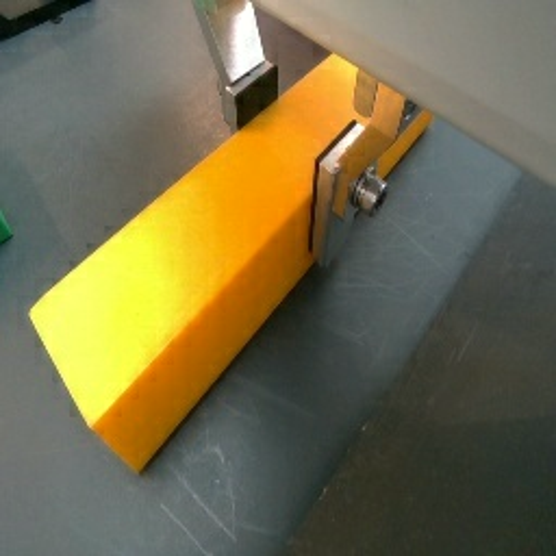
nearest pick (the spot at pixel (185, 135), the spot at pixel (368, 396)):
the spot at pixel (368, 396)
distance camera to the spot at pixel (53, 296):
10.1 cm
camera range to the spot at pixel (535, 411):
8.7 cm
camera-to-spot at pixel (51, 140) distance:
17.9 cm
